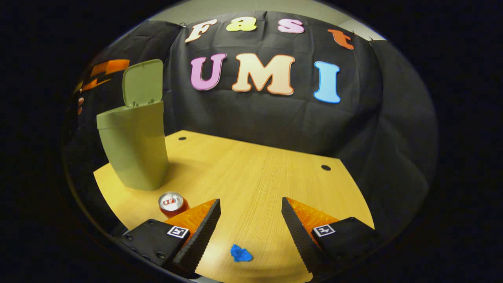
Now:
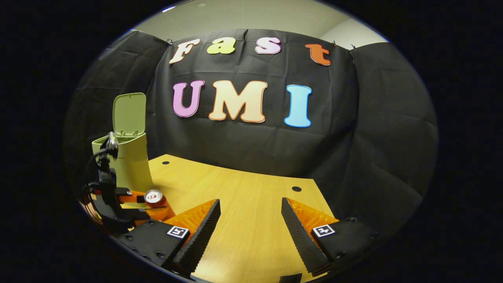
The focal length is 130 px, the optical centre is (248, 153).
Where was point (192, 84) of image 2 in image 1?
[213, 57]
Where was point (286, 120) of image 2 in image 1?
[315, 94]
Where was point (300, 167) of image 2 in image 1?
[328, 144]
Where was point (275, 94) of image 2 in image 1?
[303, 68]
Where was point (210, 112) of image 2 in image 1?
[233, 83]
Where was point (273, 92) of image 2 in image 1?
[301, 66]
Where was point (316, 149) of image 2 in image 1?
[344, 128]
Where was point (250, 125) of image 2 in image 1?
[277, 97]
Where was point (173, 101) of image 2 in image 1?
[192, 76]
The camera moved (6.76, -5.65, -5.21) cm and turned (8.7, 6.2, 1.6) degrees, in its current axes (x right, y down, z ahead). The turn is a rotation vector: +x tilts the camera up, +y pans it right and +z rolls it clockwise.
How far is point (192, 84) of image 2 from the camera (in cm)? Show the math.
Match in image 1: (213, 57)
Lens distortion: too large to triangulate
Estimated depth ≈ 71.7 cm
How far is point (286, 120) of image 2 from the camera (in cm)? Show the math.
Match in image 1: (315, 94)
Lens distortion: too large to triangulate
Estimated depth ≈ 69.0 cm
